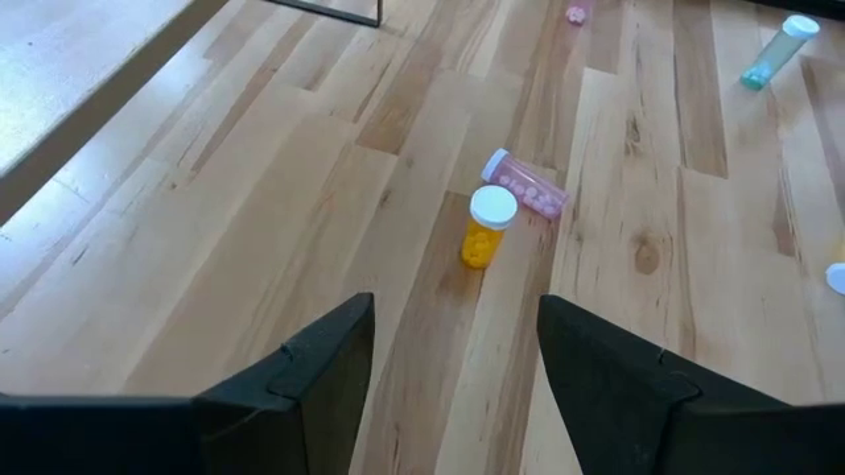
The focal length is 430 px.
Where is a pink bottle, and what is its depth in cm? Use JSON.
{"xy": [506, 172], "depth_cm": 32.6}
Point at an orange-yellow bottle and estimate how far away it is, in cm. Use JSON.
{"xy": [494, 206], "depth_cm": 24.9}
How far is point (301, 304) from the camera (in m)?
0.274
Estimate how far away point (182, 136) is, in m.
0.338
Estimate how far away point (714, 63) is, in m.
0.446
